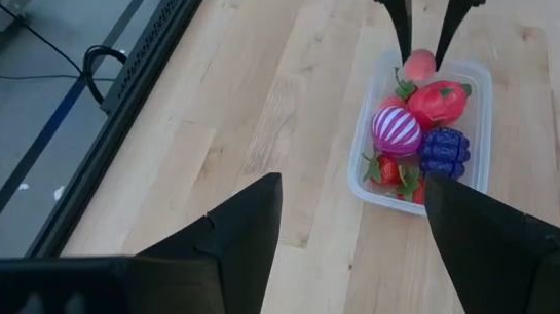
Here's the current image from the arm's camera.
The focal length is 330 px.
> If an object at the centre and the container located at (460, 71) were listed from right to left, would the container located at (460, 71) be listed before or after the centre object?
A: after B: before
B: before
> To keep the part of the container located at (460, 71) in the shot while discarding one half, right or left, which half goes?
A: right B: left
B: left
